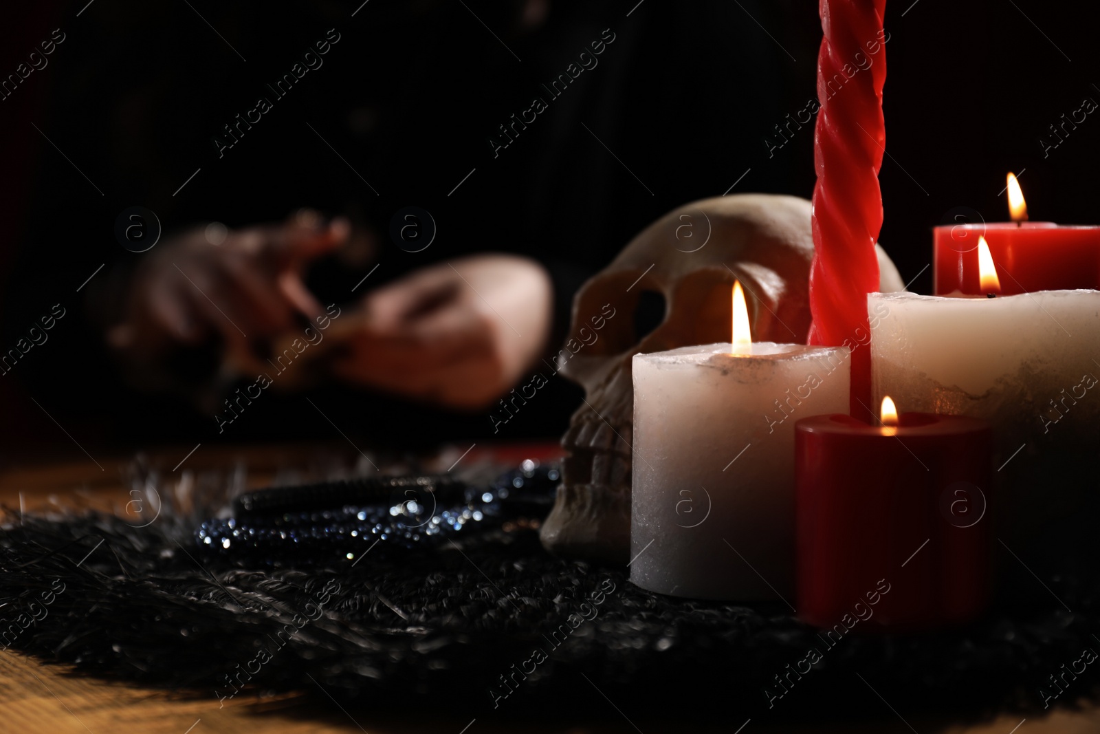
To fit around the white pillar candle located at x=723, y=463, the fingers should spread 5.9cm.
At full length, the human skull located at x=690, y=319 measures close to 17.0cm.
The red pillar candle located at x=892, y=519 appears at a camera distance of 49.3cm.
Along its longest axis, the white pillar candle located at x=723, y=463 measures 9.5cm.
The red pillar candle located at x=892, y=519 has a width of 6.4cm.
